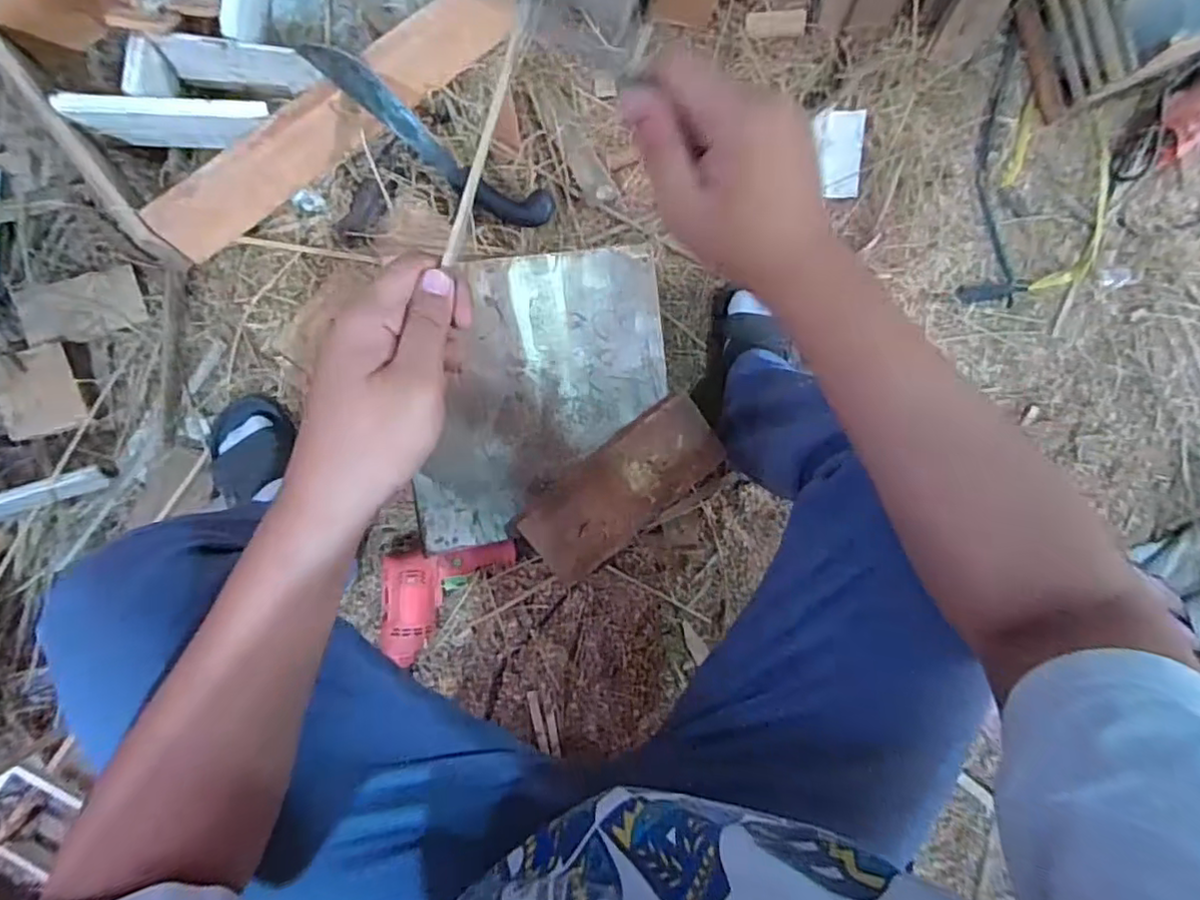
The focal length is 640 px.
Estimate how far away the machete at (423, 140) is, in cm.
87.0
